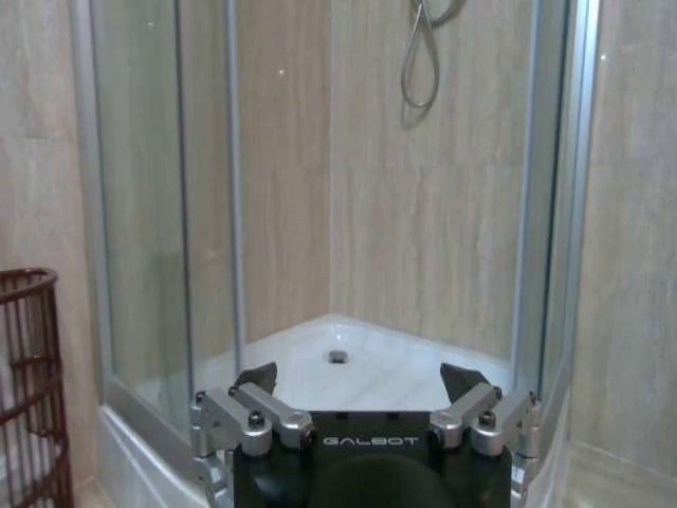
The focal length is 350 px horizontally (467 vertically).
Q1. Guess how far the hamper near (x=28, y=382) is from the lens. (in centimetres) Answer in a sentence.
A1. The camera sees the hamper near (x=28, y=382) at a depth of 71.3 centimetres.

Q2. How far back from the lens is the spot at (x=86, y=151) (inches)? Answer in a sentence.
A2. The camera sees the spot at (x=86, y=151) at a depth of 30.1 inches.

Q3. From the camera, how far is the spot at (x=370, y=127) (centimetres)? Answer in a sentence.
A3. From the lens, the spot at (x=370, y=127) is about 131.8 centimetres away.

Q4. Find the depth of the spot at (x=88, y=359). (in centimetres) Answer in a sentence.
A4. The distance between the lens and the spot at (x=88, y=359) is 80.3 centimetres.

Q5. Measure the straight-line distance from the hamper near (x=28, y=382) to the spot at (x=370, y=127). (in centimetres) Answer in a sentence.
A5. The actual distance between the hamper near (x=28, y=382) and the spot at (x=370, y=127) is close to 112.9 centimetres.

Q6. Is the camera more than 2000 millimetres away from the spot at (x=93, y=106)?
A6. Nope.

